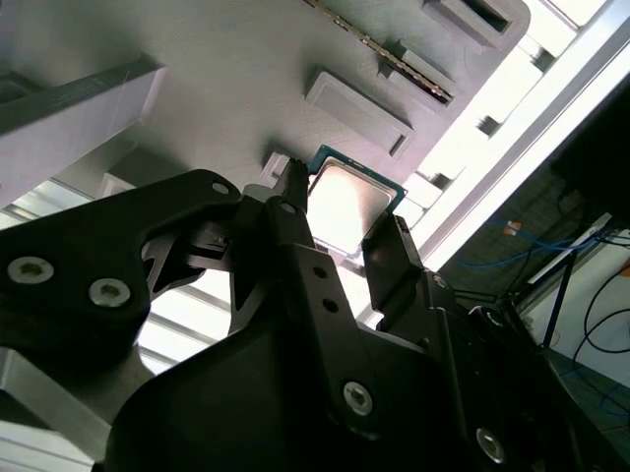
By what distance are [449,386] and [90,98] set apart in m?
0.147

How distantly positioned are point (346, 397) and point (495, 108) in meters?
0.199

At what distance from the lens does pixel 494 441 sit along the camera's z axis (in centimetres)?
6.8

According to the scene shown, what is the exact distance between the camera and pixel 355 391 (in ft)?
0.213

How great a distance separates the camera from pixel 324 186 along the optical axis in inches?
5.64

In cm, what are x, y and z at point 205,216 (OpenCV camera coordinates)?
(-2.8, -0.5, 10.0)

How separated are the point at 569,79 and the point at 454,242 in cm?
11.0

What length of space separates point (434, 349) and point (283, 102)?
0.155 metres

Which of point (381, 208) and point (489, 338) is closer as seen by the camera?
point (489, 338)

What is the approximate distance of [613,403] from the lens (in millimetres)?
1541

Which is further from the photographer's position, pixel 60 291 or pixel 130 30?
pixel 130 30

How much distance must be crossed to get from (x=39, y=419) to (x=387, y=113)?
0.182 metres

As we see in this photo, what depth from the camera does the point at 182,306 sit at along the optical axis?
0.949 feet

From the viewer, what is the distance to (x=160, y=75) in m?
0.196

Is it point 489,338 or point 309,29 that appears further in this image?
point 309,29

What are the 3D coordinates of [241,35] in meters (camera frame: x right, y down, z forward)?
(-0.035, -0.096, 0.187)

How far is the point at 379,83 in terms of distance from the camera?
197mm

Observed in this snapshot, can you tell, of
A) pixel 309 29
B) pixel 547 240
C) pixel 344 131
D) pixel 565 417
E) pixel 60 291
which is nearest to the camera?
pixel 60 291

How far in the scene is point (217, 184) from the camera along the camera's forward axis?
109 millimetres

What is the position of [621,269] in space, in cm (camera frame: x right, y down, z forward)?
(91.7, 10.6, 114.8)

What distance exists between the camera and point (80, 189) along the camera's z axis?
0.235m

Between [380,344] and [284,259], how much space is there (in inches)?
1.12

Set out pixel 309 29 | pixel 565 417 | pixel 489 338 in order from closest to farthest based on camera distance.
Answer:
pixel 565 417
pixel 489 338
pixel 309 29
